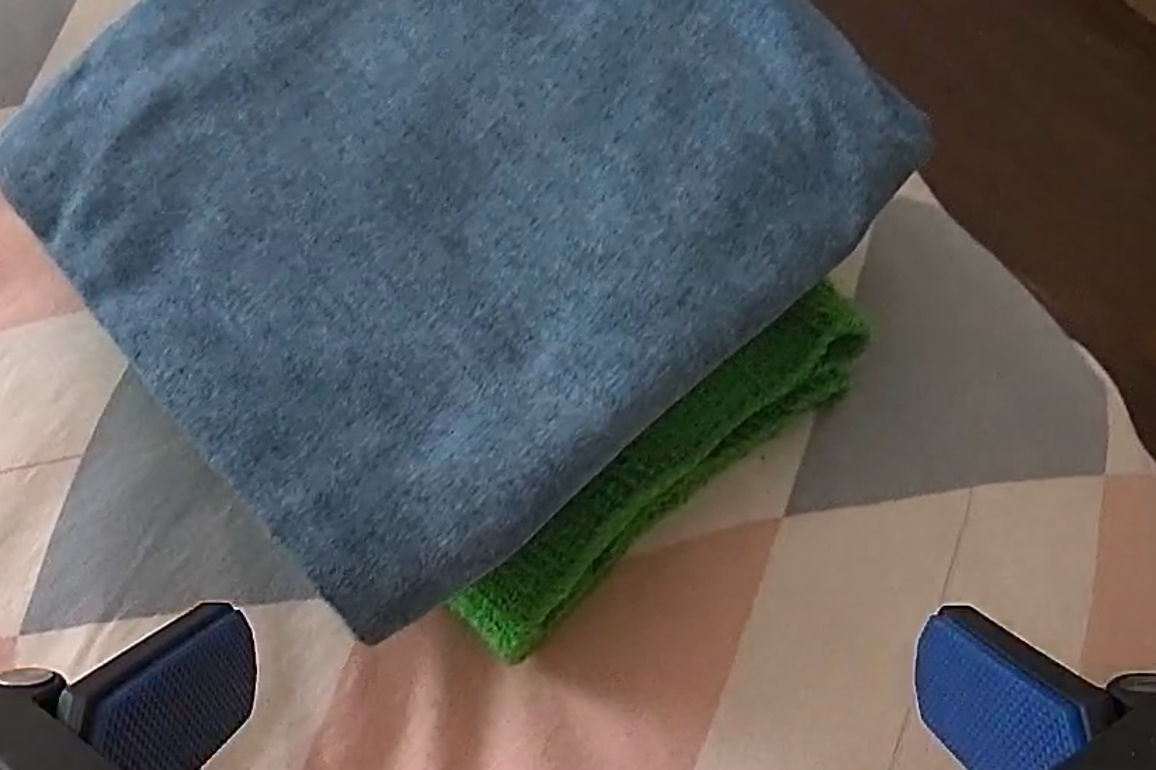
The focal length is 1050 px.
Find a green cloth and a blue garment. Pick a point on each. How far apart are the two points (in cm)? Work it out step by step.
Green cloth: at (794, 368), depth ≈ 32.0 cm
Blue garment: at (482, 134), depth ≈ 30.5 cm
Difference in the image plane ≈ 11.8 cm
Depth difference = 32.0 - 30.5 = 1.5 cm
Distance = √(difference in the image plane² + depth difference²) = √(11.8² + 1.5²) = 11.9 cm
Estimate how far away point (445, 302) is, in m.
0.290
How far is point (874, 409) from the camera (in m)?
0.343
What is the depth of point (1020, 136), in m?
1.030
